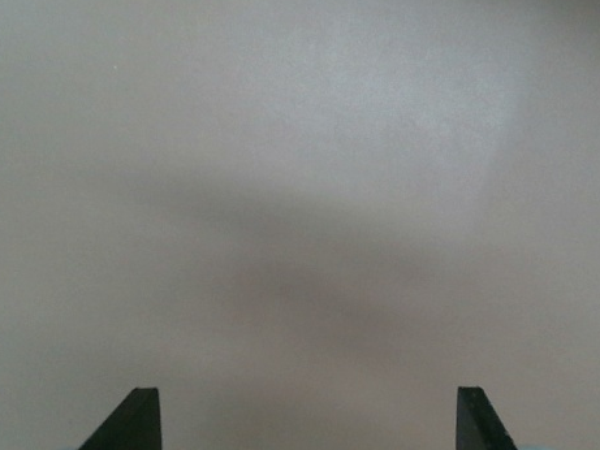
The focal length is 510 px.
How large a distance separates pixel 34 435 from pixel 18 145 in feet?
1.031

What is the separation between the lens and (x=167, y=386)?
1.820 ft

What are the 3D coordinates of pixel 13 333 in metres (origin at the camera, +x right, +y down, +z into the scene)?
(-0.302, 0.115, 0.561)

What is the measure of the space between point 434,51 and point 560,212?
203mm

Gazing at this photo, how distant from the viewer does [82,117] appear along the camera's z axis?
0.515m

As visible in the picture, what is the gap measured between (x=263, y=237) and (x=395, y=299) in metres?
0.149

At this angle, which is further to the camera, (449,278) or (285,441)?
(285,441)

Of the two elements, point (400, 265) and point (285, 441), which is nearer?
point (400, 265)

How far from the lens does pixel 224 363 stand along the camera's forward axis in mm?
544

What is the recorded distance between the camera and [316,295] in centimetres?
52.2

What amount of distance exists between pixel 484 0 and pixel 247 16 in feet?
0.743

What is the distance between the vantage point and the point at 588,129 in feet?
1.532

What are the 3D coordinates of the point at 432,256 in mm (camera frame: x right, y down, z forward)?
(135, 32, 503)

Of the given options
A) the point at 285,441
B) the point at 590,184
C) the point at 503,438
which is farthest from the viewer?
the point at 285,441

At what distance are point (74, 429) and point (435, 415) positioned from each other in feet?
1.280

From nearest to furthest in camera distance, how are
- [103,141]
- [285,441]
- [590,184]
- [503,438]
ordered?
1. [503,438]
2. [590,184]
3. [103,141]
4. [285,441]

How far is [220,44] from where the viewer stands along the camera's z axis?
1.605ft

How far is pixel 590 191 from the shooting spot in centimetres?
47.7

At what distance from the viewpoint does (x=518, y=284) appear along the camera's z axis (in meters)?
0.499

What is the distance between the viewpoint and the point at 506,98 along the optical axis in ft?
1.542

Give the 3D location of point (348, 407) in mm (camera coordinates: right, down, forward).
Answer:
(52, 194, 539)

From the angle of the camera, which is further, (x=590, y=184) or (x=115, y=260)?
(x=115, y=260)

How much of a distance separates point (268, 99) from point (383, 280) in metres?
0.214
